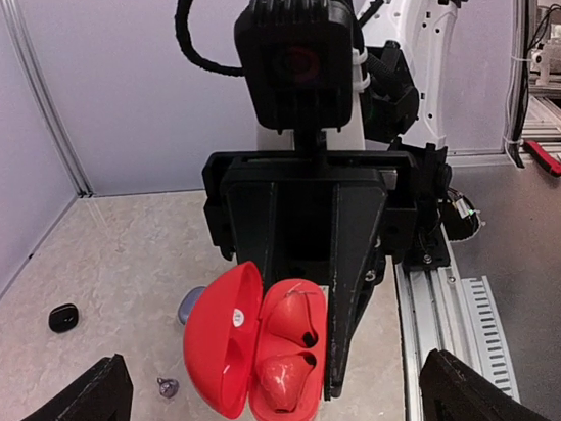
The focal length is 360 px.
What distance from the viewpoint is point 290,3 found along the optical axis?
92 millimetres

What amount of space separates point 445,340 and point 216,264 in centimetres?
34.9

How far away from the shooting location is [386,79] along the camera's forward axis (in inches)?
9.34

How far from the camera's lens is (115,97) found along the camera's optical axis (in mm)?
704

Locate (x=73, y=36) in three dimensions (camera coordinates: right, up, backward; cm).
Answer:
(-44.2, 37.0, -61.9)

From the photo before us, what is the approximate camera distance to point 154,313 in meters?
0.489

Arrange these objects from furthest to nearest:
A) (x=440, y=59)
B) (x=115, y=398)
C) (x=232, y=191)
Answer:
(x=440, y=59) → (x=232, y=191) → (x=115, y=398)

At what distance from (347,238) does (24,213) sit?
0.801 m

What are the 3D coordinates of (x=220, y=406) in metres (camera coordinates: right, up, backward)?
(-0.015, -0.052, -0.085)

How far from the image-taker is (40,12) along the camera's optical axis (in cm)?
58.3

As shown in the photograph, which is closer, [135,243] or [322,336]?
[322,336]

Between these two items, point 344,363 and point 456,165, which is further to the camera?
point 456,165

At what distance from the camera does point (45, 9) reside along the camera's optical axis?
57.9 centimetres

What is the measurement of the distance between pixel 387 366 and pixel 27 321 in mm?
569

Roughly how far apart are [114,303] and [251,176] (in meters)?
0.463

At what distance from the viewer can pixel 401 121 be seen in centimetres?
26.2

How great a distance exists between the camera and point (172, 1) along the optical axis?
586 mm

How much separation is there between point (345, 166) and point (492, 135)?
653 millimetres

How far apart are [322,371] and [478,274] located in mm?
434

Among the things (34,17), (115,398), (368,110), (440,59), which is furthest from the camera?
(34,17)

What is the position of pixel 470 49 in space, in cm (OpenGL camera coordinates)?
(35.1, 29.2, -55.4)

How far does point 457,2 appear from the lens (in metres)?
0.351

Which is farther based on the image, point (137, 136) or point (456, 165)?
point (137, 136)
